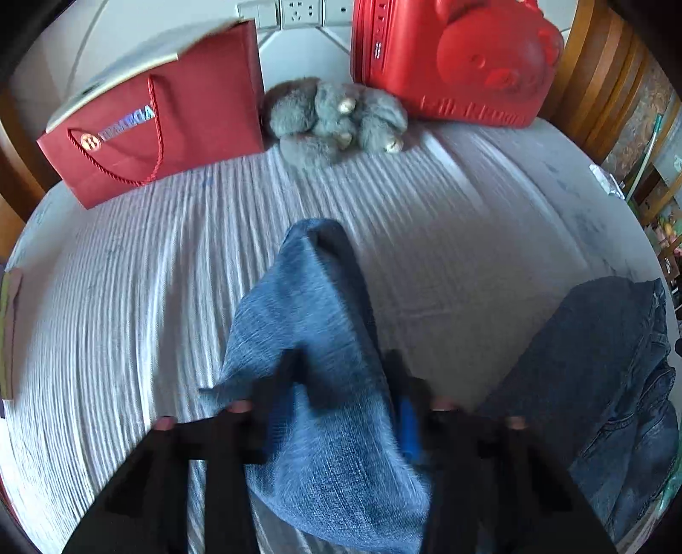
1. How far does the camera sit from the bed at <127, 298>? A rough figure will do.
That's 17 cm.
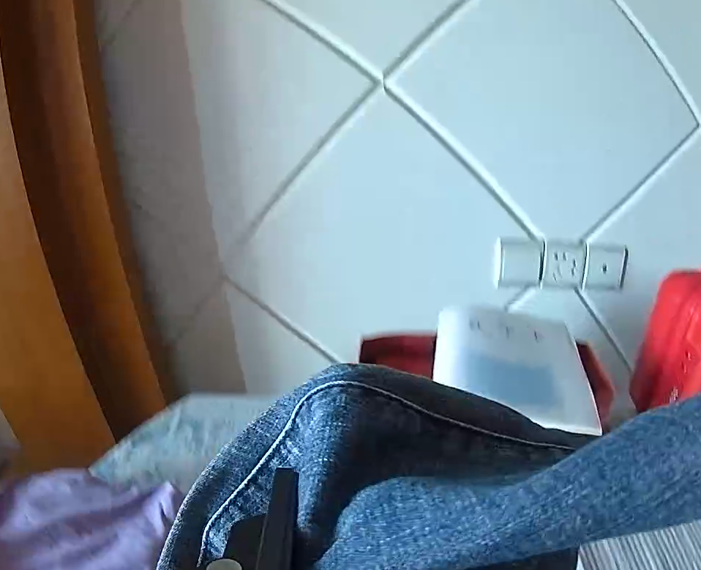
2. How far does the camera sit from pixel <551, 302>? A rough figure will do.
That's 76 cm.
